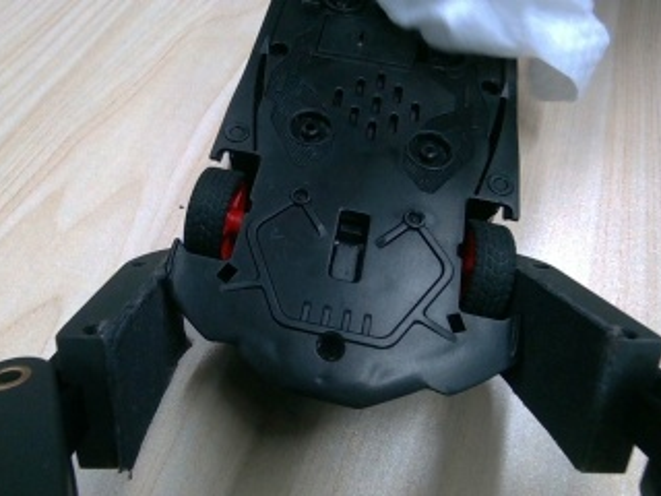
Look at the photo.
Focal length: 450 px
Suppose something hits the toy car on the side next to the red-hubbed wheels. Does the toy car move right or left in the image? Right.
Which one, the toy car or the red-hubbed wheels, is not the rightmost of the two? The red-hubbed wheels.
